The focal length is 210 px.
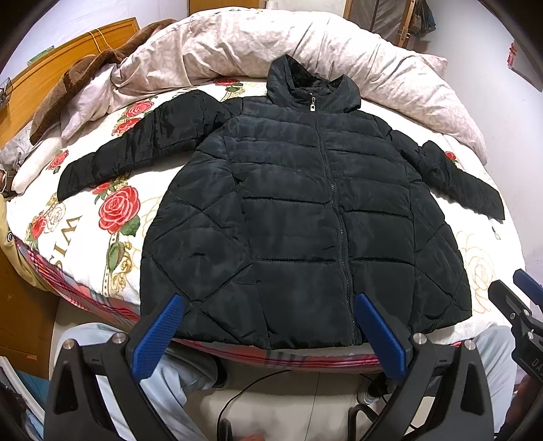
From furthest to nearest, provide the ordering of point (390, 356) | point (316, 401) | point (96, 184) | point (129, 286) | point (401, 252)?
point (316, 401), point (96, 184), point (401, 252), point (129, 286), point (390, 356)

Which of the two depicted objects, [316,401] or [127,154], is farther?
[316,401]

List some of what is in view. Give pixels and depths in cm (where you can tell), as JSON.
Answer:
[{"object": "tiled floor", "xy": [258, 400], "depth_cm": 47.1}, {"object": "black quilted hooded jacket", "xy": [288, 217], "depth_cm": 27.2}, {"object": "wooden headboard", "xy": [68, 54]}, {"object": "brown blanket", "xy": [83, 81]}]

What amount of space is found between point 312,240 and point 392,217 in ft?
0.47

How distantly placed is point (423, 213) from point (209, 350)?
0.41 meters

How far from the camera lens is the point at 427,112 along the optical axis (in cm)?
50.1

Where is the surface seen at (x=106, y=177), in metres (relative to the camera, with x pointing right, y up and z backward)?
(-0.327, 0.112, -0.317)

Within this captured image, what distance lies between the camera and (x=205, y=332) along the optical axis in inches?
7.64

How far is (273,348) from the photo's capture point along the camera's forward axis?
0.667 ft

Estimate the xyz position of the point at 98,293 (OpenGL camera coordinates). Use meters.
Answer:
(-0.262, -0.092, -0.232)

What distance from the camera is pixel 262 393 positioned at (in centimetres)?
48.3

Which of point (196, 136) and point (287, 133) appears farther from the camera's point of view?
point (287, 133)

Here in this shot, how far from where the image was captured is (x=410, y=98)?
1.660ft

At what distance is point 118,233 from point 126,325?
6.18 inches

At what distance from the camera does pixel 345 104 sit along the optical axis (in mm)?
434

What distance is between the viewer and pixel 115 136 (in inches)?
16.14

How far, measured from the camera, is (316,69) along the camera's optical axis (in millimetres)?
561

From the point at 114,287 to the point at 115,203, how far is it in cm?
15.9
